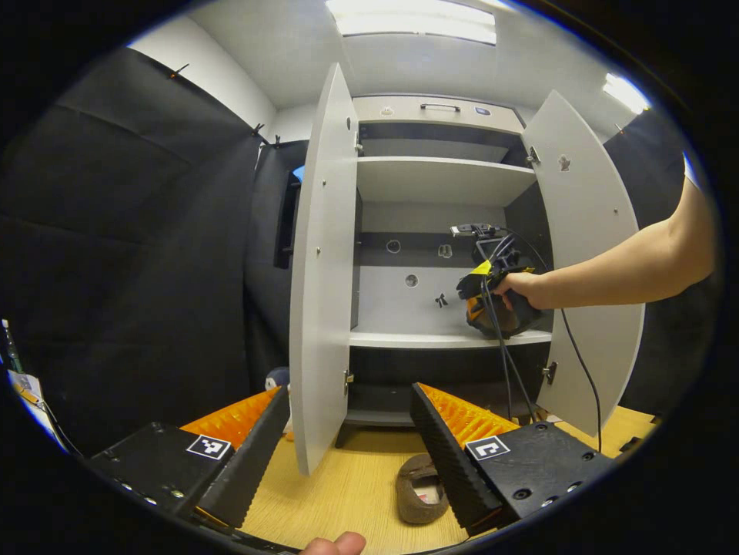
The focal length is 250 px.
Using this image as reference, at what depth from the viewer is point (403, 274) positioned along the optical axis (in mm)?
740

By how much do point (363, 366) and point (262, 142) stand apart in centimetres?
126.5

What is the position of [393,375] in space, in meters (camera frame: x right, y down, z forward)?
(0.075, 0.333, 0.681)

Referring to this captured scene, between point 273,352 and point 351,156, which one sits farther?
point 273,352

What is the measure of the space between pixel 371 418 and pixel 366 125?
80.6 centimetres

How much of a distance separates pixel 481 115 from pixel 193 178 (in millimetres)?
929

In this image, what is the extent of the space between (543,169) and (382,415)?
2.341ft

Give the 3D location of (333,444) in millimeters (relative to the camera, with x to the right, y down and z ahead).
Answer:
(-79, 446, 450)

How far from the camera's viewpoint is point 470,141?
575 mm

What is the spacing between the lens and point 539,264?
0.51m

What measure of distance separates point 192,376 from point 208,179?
2.551ft

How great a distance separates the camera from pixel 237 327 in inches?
32.27

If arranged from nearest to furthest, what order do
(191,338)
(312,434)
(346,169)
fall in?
(312,434), (346,169), (191,338)

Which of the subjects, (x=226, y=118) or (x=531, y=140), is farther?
(x=226, y=118)

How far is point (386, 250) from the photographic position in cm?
74.9

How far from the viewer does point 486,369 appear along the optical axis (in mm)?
654

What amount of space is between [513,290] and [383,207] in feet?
1.68

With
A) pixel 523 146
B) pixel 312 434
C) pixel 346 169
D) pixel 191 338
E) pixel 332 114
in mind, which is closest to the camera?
pixel 312 434

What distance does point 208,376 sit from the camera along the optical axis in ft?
2.12

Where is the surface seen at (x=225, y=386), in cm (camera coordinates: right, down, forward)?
(-52.7, 45.8, 71.3)

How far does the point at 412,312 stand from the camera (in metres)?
0.73

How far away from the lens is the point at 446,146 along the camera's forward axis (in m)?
0.62
